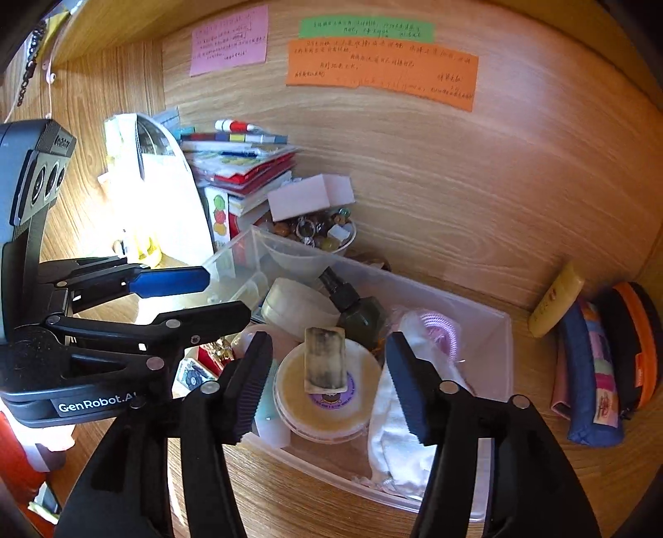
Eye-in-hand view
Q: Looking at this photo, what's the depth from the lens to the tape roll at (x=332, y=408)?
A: ~13.2 cm
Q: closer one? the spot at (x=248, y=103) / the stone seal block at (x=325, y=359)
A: the stone seal block at (x=325, y=359)
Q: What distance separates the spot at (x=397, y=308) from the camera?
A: ~19.1 cm
